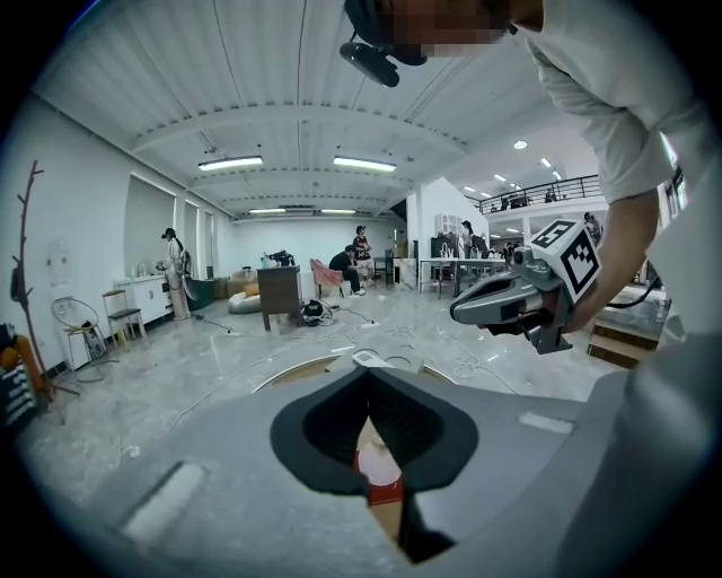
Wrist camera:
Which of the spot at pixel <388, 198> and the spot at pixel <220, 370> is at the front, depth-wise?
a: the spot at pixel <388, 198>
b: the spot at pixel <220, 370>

b

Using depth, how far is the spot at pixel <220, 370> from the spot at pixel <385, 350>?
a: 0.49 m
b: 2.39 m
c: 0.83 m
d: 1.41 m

d

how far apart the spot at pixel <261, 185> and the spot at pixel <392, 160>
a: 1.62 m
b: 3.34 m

b

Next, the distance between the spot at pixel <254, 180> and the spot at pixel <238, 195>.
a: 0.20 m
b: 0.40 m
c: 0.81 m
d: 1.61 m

d

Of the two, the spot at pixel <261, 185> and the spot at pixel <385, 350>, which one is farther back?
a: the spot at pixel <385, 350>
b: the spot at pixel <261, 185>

b

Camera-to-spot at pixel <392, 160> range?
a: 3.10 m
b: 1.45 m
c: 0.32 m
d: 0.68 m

a

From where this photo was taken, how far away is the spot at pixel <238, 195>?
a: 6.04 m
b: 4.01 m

b

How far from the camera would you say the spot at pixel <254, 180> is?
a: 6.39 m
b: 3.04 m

b

